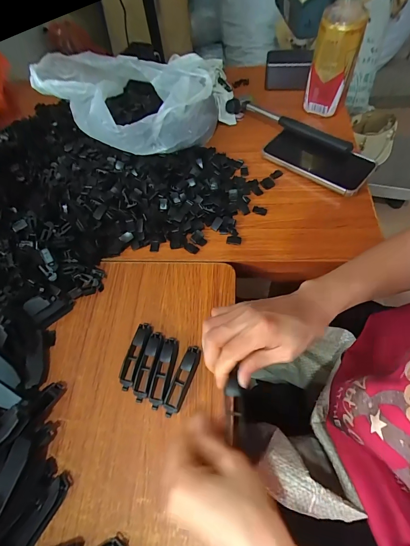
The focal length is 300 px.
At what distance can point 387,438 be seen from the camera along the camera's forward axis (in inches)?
8.94

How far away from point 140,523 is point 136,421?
0.289ft

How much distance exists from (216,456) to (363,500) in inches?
7.69

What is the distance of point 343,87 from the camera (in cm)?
48.6

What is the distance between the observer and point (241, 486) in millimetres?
216

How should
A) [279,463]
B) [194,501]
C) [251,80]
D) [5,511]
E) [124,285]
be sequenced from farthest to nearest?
[251,80] → [124,285] → [279,463] → [5,511] → [194,501]

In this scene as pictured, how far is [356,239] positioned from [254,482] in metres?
0.329

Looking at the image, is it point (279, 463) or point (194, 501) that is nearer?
point (194, 501)

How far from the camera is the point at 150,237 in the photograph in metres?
0.436

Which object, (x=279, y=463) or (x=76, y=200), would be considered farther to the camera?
(x=76, y=200)

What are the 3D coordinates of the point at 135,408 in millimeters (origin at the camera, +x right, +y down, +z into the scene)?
(-77, 150, 331)

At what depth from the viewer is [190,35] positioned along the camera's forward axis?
60.35 inches

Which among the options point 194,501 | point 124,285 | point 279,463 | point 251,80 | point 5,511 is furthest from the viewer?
point 251,80

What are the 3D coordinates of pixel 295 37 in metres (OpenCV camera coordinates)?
(0.247, -0.645, 0.821)

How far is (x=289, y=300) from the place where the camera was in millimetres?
296

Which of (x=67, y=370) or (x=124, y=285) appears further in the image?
(x=124, y=285)

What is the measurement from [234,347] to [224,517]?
11.9 cm

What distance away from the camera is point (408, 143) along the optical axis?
118.2 cm

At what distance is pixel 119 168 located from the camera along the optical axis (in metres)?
0.454

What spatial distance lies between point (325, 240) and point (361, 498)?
0.300 m

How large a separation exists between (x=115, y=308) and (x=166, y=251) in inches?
4.20

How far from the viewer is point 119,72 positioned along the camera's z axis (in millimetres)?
484

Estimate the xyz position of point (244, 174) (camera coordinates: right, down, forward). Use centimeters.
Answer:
(6.5, -16.2, 49.0)
